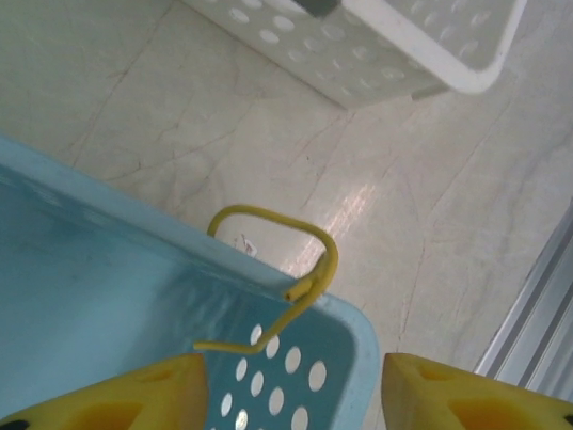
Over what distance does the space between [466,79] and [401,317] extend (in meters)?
0.139

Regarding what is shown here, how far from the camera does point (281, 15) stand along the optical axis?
0.507ft

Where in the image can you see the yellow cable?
[329, 258]

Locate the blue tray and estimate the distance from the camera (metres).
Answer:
[84, 314], 0.164 metres

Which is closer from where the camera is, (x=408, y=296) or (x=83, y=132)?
(x=83, y=132)

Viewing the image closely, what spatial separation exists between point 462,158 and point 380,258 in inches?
3.32

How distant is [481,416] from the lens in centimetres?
7.2

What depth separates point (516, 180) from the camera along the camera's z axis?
0.272m

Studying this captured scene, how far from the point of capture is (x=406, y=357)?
85mm

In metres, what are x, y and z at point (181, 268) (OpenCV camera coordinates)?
(-0.044, 0.023, 0.179)

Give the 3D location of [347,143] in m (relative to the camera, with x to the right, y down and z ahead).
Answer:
(0.032, -0.037, 0.218)

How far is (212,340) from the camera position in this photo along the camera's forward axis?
17.6 cm

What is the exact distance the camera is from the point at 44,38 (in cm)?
16.0

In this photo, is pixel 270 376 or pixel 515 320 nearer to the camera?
pixel 270 376

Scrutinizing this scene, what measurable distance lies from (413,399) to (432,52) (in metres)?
0.107

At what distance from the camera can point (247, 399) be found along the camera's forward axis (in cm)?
15.5

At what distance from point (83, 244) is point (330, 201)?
0.376 ft

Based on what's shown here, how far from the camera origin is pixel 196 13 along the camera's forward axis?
0.607ft

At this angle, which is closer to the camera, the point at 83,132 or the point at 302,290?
the point at 302,290
